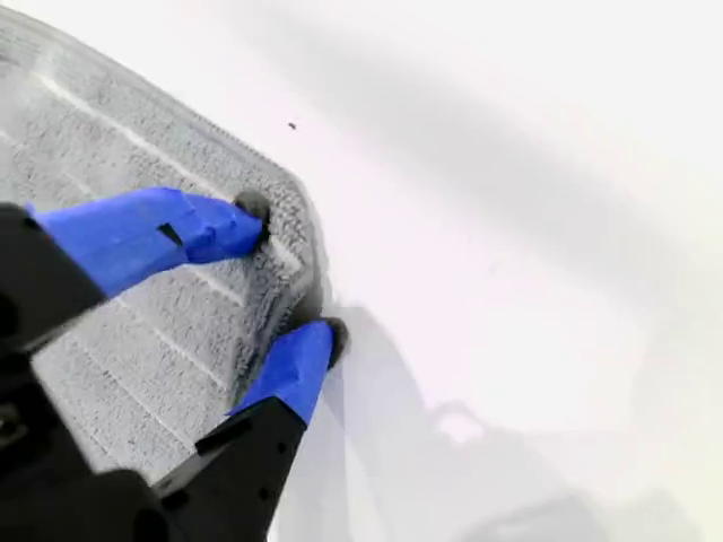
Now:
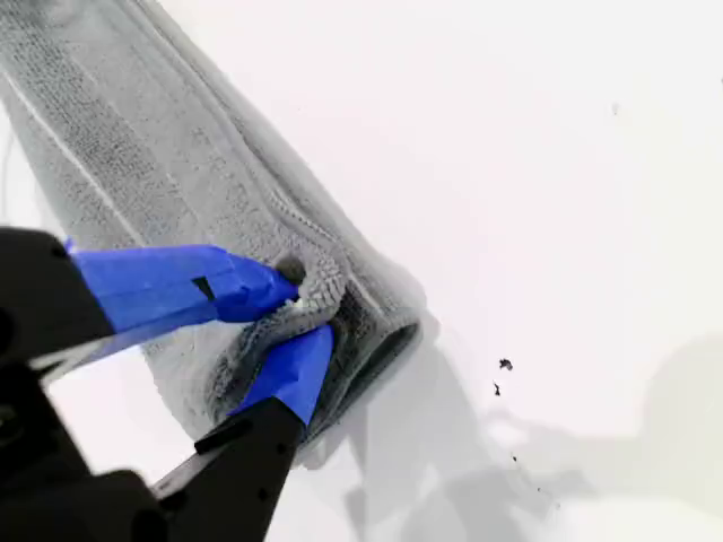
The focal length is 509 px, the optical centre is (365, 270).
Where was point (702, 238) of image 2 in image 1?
out of view
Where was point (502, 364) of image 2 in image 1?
out of view
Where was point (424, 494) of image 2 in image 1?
out of view
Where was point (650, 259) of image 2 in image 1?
out of view
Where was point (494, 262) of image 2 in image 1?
out of view
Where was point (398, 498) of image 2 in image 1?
out of view
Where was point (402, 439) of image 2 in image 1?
out of view
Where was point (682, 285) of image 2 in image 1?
out of view
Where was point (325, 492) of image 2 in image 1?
out of view
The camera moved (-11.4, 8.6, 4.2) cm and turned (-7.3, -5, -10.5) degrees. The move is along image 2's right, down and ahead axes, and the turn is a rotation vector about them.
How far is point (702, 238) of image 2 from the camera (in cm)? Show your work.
In image 1: out of view, so can't triangulate
Depth ≈ 12.2 cm
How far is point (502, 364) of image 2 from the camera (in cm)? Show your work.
In image 1: out of view, so can't triangulate
Depth ≈ 15.1 cm
